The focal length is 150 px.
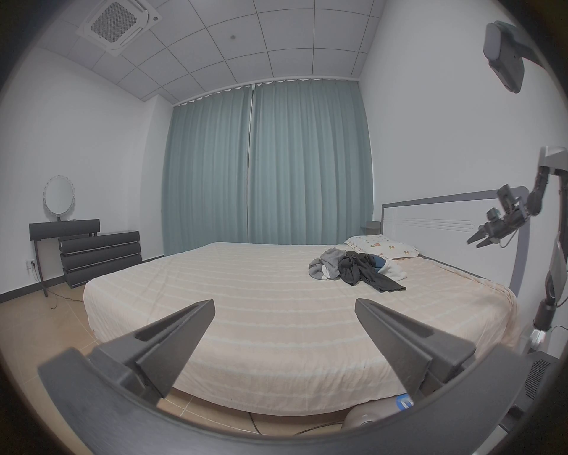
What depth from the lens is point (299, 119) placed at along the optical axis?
1874mm

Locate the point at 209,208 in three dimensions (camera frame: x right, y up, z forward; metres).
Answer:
(-1.078, 0.268, 2.110)

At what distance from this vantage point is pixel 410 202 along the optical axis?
105.1 cm

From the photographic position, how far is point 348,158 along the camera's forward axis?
6.075ft

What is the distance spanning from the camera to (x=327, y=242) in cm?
195.6

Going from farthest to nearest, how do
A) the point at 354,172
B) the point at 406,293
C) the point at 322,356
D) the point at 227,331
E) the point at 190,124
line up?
the point at 190,124 > the point at 354,172 > the point at 406,293 > the point at 227,331 > the point at 322,356

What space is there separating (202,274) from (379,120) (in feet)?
7.577

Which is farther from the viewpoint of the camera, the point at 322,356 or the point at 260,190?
the point at 260,190

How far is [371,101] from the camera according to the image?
1502 mm

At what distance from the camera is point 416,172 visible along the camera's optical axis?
0.959m

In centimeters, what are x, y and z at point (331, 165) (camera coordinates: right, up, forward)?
(63.4, 80.7, 188.1)

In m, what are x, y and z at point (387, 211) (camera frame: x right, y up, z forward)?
(1.107, 0.166, 1.428)

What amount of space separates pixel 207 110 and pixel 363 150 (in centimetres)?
254.2

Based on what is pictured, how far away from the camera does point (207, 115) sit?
2.024 metres

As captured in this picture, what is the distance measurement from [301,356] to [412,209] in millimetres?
1338

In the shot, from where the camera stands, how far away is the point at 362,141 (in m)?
1.793

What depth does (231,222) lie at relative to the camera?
6.832 ft

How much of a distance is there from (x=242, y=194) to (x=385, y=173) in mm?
1813

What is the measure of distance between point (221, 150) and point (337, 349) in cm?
247.3

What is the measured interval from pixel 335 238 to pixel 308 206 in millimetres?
544

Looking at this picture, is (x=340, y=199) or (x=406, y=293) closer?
(x=406, y=293)

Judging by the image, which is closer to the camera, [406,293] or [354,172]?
[406,293]

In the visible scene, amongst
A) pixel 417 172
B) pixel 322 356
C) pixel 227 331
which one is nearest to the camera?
pixel 322 356
